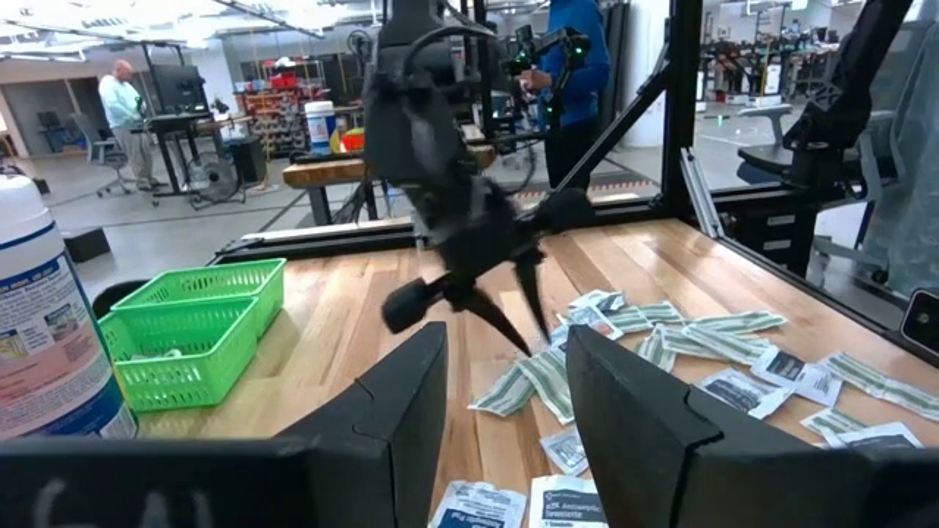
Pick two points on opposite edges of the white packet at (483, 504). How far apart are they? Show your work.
Physical size: about 5.3 cm
Opposite edges: (439, 504), (524, 504)
Apparent size = 524 - 439 = 85 px
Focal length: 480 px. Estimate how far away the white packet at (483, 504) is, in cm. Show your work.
Distance = focal length * physical size / apparent size = 480 * 5.3 / 85 = 29.9 cm
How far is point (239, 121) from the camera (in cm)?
450.6
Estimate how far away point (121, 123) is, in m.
4.405
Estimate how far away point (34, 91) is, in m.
4.503
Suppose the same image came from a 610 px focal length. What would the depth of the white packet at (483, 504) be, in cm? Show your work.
Distance = focal length * physical size / apparent size = 610 * 5.3 / 85 = 38.0 cm
